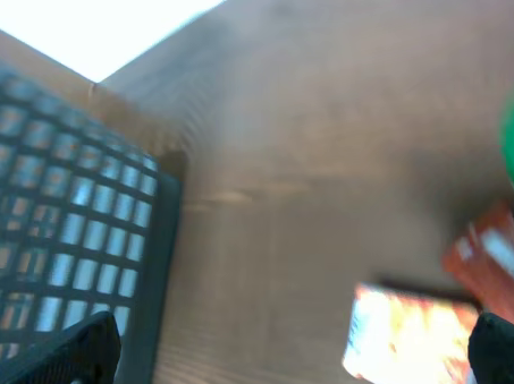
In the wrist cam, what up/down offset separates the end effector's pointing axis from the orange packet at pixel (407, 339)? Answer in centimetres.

Down: 9.1 cm

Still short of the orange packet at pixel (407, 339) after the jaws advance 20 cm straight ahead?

No

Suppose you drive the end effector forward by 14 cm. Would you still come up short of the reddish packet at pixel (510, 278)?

No

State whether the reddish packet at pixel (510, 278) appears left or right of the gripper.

Right

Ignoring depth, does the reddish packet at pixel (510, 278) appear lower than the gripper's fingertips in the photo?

No

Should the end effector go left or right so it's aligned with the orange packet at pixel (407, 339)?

Right

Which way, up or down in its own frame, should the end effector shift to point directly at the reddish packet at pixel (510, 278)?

Down

